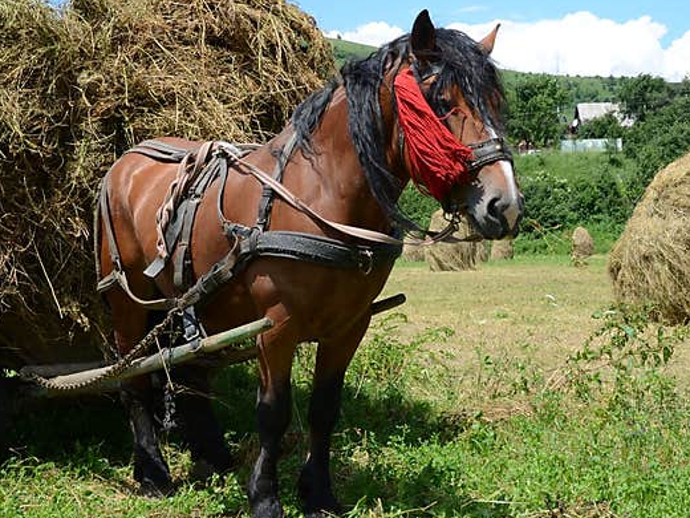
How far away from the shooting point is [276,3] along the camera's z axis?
19.5 feet

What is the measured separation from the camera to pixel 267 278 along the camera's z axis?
13.3 ft

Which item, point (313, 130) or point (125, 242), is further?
point (125, 242)

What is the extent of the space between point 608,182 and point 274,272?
31.5 metres

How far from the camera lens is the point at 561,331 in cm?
1091

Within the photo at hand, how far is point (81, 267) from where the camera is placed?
537 cm

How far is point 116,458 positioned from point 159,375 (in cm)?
74

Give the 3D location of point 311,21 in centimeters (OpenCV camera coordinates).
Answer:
(-22, -150, 610)

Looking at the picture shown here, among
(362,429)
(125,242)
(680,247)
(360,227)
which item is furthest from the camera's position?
(680,247)

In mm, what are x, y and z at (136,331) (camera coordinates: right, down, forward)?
(-1141, 394, 5159)

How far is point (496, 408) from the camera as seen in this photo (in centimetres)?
649

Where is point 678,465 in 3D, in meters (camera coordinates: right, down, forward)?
(1.73, 1.07, 5.01)

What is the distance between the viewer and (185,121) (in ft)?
18.1

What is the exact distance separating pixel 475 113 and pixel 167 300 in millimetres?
1907

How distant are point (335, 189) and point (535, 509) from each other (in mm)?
1705

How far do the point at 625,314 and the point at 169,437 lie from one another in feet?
10.4

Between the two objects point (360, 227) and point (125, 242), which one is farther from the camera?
point (125, 242)

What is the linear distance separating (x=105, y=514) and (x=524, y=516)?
2.01 meters

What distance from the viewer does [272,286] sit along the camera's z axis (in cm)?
403

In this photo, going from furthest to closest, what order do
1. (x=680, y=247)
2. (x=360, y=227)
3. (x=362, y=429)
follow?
1. (x=680, y=247)
2. (x=362, y=429)
3. (x=360, y=227)

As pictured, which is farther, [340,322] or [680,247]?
[680,247]

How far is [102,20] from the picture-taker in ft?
18.2

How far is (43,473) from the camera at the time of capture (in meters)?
5.19
